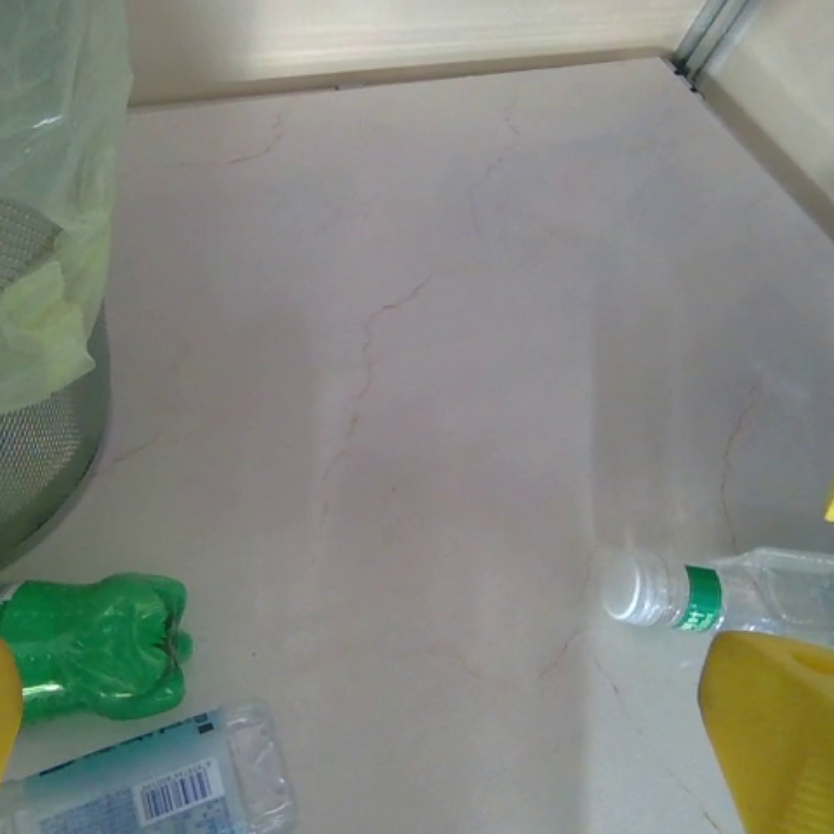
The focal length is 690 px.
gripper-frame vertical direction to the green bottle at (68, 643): down
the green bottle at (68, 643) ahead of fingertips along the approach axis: 13.8 centimetres
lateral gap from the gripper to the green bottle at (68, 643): 11.5 centimetres to the left
